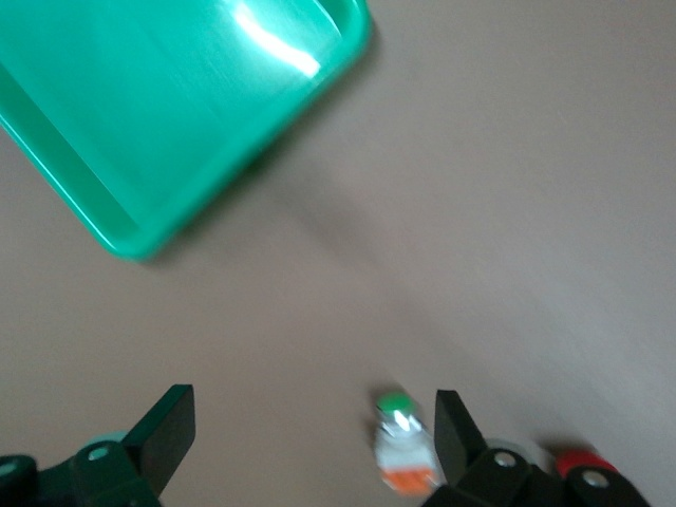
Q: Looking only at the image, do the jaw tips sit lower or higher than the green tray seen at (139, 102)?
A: lower
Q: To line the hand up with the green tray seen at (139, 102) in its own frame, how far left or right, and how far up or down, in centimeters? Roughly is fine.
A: left: 14 cm and up: 17 cm
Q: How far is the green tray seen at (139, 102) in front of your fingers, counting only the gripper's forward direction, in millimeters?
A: 155 mm
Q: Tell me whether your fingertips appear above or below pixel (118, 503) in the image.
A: above
